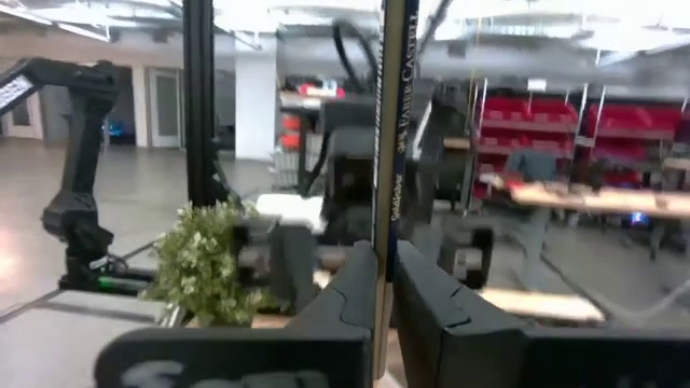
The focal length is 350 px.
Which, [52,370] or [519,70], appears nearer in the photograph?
[52,370]

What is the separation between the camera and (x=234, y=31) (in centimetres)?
461.0

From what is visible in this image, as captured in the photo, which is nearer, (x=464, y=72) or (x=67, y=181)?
(x=67, y=181)

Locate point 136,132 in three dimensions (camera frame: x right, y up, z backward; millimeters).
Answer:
(-2946, 898, -4850)

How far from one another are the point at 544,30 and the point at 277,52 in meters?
3.28

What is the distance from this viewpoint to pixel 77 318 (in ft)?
6.17

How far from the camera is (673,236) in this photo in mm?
3495

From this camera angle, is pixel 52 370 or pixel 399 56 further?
pixel 52 370

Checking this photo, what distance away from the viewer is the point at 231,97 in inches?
190.52

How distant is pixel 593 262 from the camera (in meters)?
3.17

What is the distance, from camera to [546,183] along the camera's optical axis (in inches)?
104.02

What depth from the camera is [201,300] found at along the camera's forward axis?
41.4 centimetres

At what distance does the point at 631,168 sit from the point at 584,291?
5.371ft

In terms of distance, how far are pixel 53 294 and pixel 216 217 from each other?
235.2 cm

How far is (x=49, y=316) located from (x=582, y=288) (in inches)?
138.30

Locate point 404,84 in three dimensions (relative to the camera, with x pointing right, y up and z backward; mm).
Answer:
(13, 24, -76)

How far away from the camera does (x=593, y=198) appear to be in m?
2.25

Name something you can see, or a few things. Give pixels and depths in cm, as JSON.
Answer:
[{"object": "dark pencil", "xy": [389, 108], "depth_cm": 7.9}]
